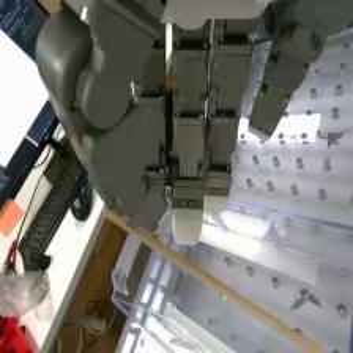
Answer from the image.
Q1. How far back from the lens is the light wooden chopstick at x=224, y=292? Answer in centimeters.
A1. Around 22.1 cm.

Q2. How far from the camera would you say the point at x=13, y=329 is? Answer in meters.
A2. Around 0.517 m.

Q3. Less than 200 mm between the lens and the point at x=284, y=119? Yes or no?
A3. No.

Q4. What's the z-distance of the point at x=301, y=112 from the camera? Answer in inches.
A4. Around 10.2 in.

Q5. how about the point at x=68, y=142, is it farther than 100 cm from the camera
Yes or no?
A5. No.

